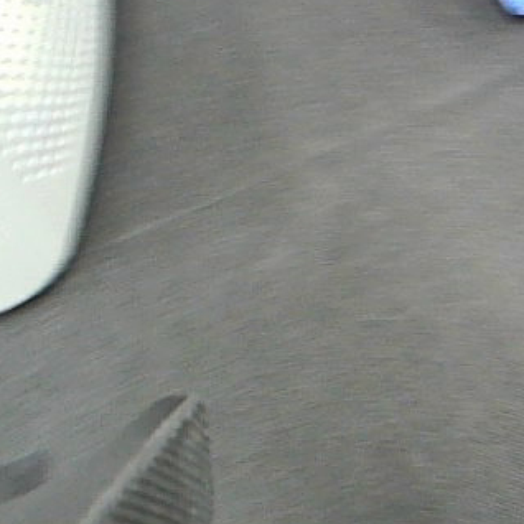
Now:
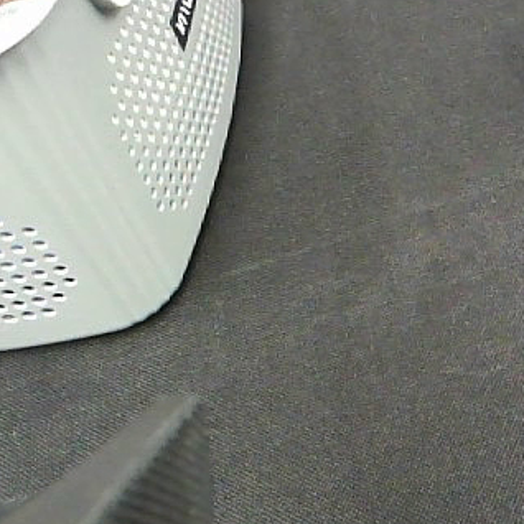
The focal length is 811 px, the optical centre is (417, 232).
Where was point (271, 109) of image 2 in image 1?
[143, 54]
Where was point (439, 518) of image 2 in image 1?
[368, 469]
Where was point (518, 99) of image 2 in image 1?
[409, 24]
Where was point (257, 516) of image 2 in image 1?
hidden
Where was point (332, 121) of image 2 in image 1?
[212, 62]
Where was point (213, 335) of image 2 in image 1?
[108, 307]
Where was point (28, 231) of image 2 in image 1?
out of view
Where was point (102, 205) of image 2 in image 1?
out of view
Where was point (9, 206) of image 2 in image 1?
out of view
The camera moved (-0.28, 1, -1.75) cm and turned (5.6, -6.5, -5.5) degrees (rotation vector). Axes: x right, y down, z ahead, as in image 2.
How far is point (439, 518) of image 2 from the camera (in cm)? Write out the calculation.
Same point in image 1: (368, 469)
Lens distortion: small
Corrected for the turn = (368, 469) rotated by (-5.6, 6.5, 5.5) degrees = (433, 556)
Disparity in y = 556 - 518 = 38 px
Pixels from centre = 556 - 232 = 324 px
Depth = (focal length * move down - pixels from centre * move ahead) / disparity = (811 * 1 - 324 * (-1.75)) / 38 = (811 - (-567)) / 38 = 1378 / 38 = 36.3 cm
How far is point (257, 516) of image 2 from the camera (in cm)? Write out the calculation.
Same point in image 1: hidden, so can't triangulate
Depth by eye ≈ 36.7 cm
